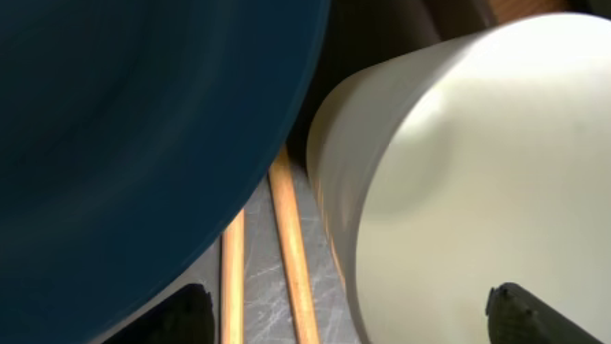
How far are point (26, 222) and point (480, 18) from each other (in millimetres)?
158

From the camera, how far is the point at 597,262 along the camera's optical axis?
95 mm

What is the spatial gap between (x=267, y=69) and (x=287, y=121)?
0.054ft

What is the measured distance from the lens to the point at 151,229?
11.1cm

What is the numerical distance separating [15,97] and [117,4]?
0.039m

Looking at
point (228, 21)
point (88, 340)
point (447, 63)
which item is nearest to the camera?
point (447, 63)

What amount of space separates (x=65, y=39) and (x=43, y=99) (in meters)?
0.018

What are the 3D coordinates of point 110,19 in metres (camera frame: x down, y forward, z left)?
(-0.045, 0.134, 0.057)

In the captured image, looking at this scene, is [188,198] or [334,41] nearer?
[188,198]

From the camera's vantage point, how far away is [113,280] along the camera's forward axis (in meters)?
0.105

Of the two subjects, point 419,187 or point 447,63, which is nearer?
point 447,63

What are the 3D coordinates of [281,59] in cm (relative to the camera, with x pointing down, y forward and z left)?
(-2.6, 10.3, 0.5)

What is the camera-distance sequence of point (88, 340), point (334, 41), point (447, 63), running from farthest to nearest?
1. point (334, 41)
2. point (88, 340)
3. point (447, 63)

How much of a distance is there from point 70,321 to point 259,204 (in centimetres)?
6.4

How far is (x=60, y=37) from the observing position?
132mm

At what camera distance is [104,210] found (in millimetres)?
125

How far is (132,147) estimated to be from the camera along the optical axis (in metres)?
0.133

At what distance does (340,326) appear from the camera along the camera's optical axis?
16.6cm

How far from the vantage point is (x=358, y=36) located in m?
0.150

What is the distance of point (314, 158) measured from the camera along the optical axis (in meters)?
0.133

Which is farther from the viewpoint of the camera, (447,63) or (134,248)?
(134,248)

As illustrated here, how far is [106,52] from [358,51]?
7.9 centimetres

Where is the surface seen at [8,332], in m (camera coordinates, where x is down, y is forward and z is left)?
(0.035, 0.104, 0.064)
